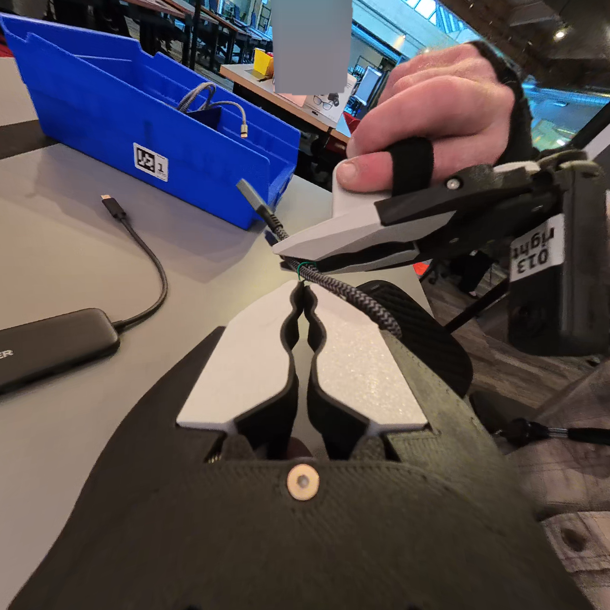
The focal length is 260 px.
camera depth of point column 391, row 20: 16.4 feet.
distance point column 11, row 357 to point column 359, row 101: 13.2 feet.
point column 528, row 19 camera depth: 14.3 feet.
